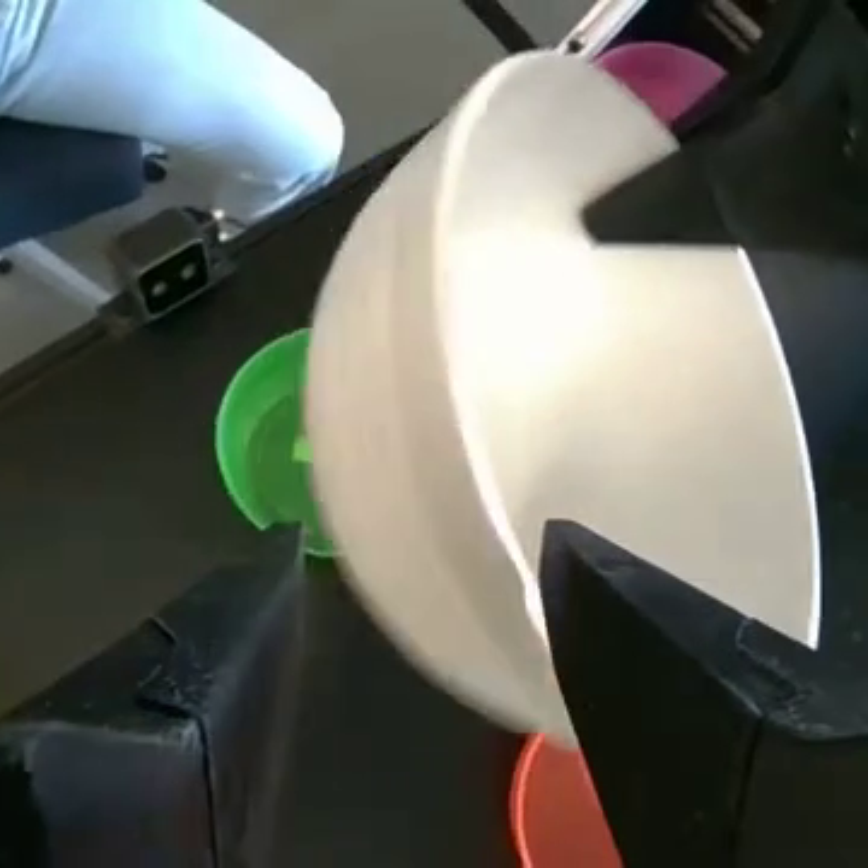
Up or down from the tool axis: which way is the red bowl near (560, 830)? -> down
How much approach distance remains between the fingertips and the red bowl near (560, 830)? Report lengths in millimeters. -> around 193 mm
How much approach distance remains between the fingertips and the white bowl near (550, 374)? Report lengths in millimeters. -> around 125 mm
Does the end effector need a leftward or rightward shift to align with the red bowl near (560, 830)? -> right
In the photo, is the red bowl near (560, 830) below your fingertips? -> yes
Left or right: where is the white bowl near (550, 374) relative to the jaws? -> right
